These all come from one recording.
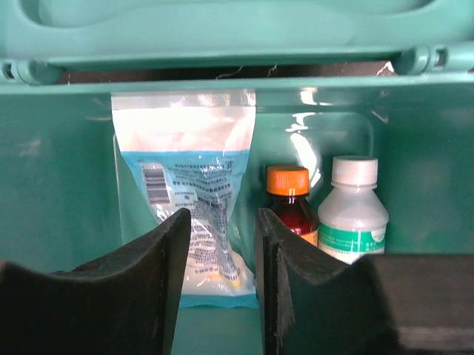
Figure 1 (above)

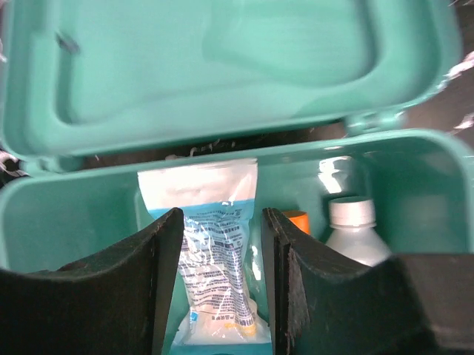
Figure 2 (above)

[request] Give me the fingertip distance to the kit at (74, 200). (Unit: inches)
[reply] 4.0 in away.
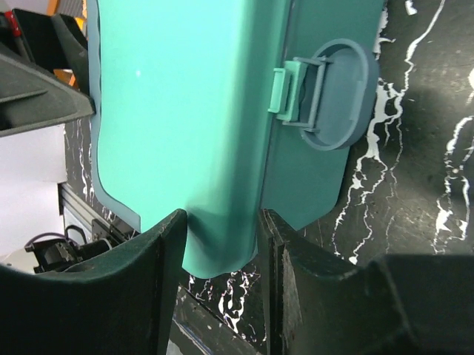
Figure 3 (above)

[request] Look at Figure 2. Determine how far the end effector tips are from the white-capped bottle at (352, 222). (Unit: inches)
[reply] Estimated at 3.9 in.
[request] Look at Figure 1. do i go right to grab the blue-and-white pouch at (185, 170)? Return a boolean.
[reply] False
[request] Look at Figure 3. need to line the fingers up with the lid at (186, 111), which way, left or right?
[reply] From what I can see, left.
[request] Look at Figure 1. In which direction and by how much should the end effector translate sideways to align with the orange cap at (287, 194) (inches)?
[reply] Approximately 1.6 in right.
